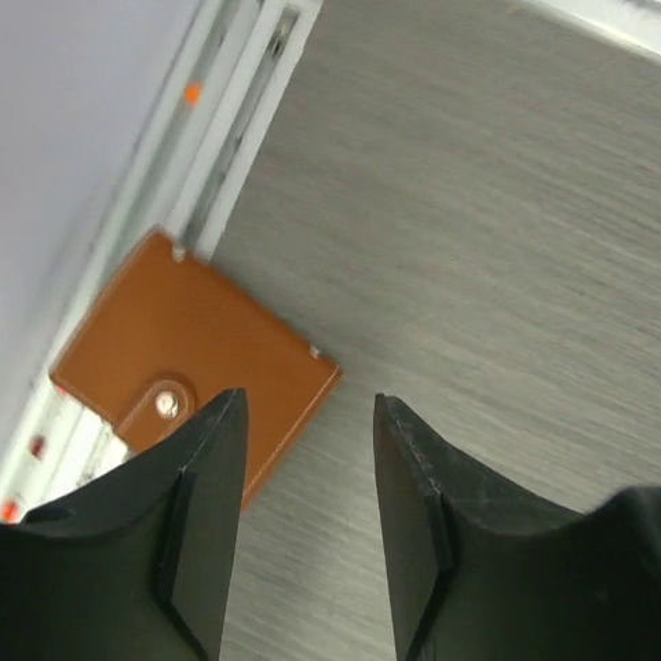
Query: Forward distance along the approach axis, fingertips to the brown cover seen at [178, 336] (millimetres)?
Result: Roughly 80 mm
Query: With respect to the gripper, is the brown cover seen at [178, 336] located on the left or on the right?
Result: Left
